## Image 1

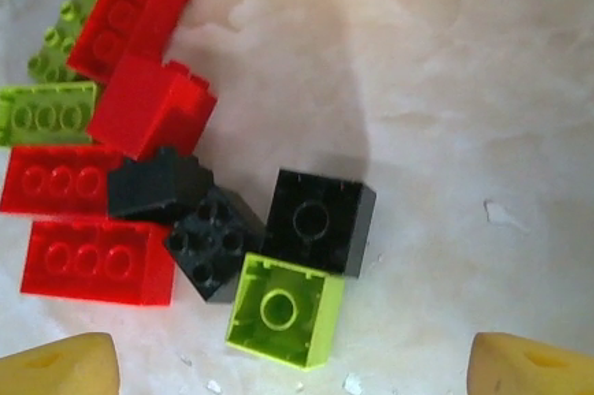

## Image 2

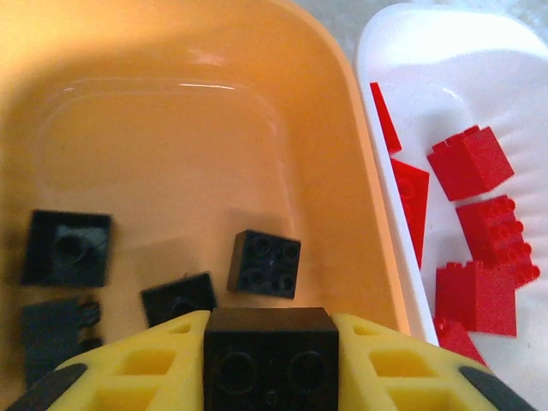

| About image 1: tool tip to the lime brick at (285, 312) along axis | 7.5 cm |
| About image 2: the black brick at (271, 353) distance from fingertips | 1.8 cm |
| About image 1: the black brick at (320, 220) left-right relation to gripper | right |
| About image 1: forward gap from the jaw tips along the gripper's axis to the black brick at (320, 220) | 8.7 cm |
